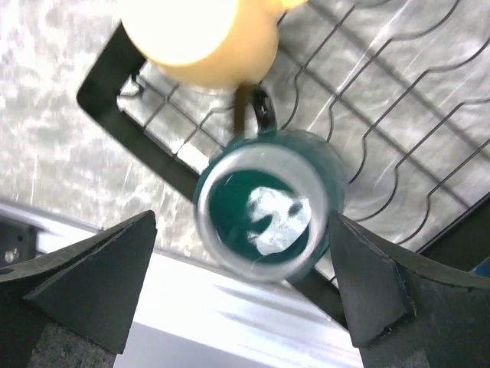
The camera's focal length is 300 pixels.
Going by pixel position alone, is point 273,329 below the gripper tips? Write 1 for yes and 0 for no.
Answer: 1.
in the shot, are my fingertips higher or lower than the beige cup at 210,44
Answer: The fingertips are lower in the shot.
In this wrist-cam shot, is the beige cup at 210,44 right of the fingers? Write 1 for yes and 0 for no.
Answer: 0
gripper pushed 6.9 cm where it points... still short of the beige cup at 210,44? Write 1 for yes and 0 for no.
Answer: 0
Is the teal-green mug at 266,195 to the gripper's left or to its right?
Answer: Going by the photo, right.
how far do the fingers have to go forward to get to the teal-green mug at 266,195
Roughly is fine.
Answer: Roughly 0.01 m.
